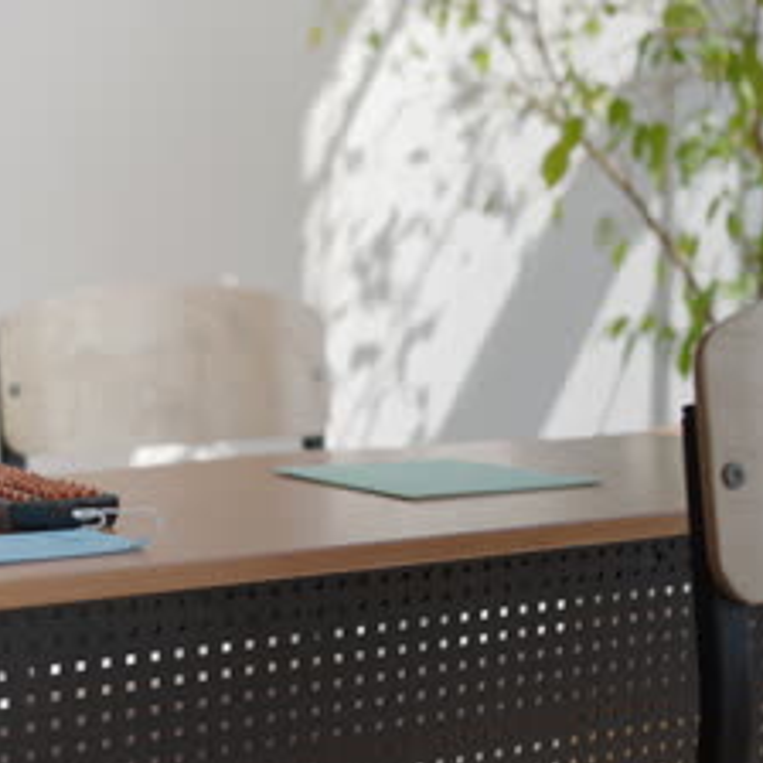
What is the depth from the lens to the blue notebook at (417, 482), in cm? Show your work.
Edge pixels: (288, 478), (597, 480)
Physical span across the view: about 32.5 cm
Span in pixels = sqrt((597 - 288)^2 + (480 - 478)^2) = 309 px
Focal length: about 1860 px
Depth = focal length * physical span / span in pixels = 1860 * 32.5 / 309 = 195.6 cm
